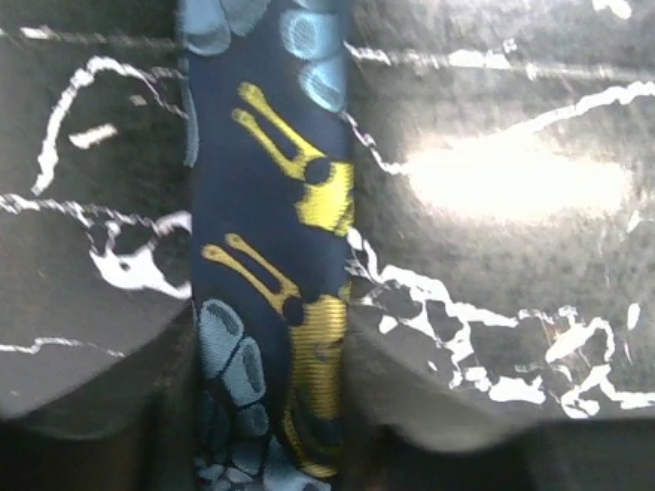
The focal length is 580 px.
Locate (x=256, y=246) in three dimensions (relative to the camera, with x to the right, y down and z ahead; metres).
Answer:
(-0.014, 0.000, 0.110)

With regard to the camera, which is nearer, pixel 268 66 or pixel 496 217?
pixel 268 66

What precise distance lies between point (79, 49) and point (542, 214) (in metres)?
0.112

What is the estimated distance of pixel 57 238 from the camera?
5.60 inches

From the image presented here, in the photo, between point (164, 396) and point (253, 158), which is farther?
point (253, 158)

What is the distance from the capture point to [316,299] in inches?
4.29

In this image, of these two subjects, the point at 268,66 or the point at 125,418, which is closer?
the point at 125,418

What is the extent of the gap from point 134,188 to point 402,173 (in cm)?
6.4

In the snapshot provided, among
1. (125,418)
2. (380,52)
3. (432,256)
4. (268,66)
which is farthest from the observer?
(432,256)

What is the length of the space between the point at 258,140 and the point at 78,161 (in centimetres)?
5.3

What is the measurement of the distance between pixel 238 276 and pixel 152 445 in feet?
0.155

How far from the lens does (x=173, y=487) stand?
7.9cm

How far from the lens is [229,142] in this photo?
0.354 feet

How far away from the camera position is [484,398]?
0.166 meters

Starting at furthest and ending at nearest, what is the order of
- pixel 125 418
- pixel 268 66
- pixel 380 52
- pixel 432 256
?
pixel 432 256, pixel 380 52, pixel 268 66, pixel 125 418

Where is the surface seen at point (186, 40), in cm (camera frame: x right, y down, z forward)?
(-2.6, -3.8, 10.6)

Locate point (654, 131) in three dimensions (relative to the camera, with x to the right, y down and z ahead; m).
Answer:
(0.072, -0.025, 0.133)

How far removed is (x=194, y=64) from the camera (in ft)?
0.350

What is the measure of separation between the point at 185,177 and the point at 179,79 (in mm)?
23

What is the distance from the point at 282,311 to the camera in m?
0.110

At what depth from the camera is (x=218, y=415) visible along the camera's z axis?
114 mm

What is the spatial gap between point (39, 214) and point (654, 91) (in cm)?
14.4

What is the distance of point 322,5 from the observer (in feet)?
0.332
